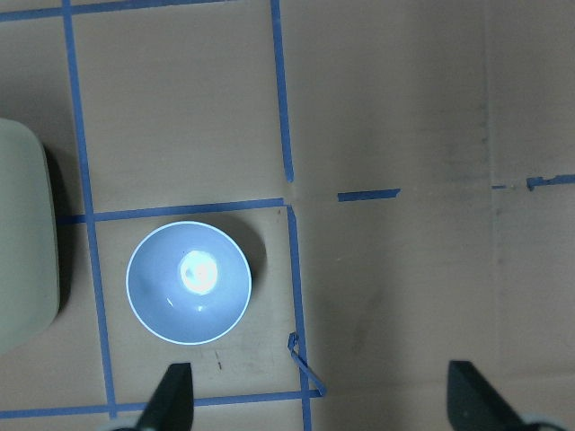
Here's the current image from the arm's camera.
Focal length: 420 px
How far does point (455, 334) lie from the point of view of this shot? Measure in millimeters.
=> around 503 millimeters
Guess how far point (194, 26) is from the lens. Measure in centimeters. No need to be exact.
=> around 48 centimeters
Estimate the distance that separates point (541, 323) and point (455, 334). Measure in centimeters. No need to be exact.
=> around 10 centimeters
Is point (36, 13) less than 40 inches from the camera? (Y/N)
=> Y
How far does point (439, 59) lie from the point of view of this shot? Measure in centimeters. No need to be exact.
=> around 48 centimeters
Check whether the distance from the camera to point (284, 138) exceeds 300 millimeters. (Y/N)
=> Y
